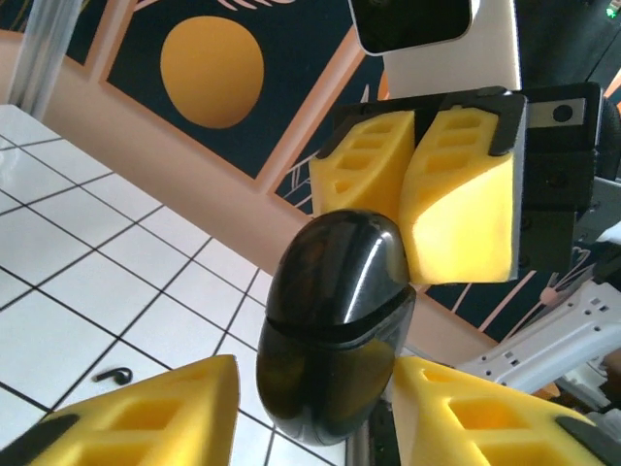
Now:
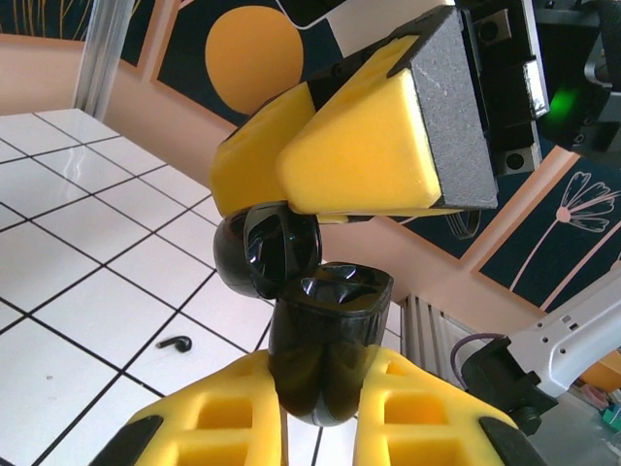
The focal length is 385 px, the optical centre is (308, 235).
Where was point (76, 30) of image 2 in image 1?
[14, 20]
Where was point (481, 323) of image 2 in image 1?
[425, 343]
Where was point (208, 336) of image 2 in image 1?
[151, 366]
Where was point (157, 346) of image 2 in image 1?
[93, 379]
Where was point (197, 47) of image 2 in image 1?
[152, 52]
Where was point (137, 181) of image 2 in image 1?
[79, 190]
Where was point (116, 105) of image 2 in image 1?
[58, 104]
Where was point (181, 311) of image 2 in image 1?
[122, 338]
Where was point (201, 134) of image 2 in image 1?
[152, 142]
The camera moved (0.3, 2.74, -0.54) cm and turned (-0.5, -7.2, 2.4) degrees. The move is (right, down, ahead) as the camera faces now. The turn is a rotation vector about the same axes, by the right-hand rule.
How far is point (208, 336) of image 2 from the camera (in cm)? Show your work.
Match in image 1: (151, 366)
Lens distortion: small
Without the rotation = (151, 366) rotated by (0.5, 7.2, -2.4) degrees = (211, 362)
Disparity in y = 362 - 336 = 26 px
Pixels from centre = 362 - 235 = 127 px
Depth = (focal length * move down - pixels from centre * move ahead) / disparity = (385 * 2.74 - 127 * (-0.54)) / 26 = (1054.9 - (-68.58)) / 26 = 1123.48 / 26 = 43.2 cm
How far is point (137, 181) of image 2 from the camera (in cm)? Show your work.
Match in image 1: (79, 190)
Lens distortion: small
Without the rotation = (79, 190) rotated by (0.5, 7.2, -2.4) degrees = (138, 198)
Disparity in y = 198 - 181 = 17 px
Pixels from centre = 198 - 235 = -37 px
Depth = (focal length * move down - pixels from centre * move ahead) / disparity = (385 * 2.74 - (-37) * (-0.54)) / 17 = (1054.9 - 19.98) / 17 = 1034.92 / 17 = 60.9 cm
